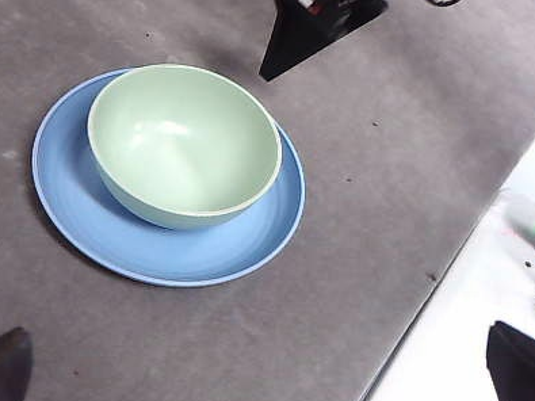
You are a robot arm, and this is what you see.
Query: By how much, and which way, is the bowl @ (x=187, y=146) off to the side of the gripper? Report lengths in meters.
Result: Looks like 0.060 m left.
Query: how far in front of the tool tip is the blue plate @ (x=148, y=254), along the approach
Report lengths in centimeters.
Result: Looks like 28.1 cm.
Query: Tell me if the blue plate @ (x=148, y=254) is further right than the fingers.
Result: no
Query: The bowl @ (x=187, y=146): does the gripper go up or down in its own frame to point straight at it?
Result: Go down.
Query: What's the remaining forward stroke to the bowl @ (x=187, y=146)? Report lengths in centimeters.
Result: 36.4 cm forward.
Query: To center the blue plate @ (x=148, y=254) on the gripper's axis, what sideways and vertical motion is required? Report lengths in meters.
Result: Shift 0.080 m left and 0.117 m down.
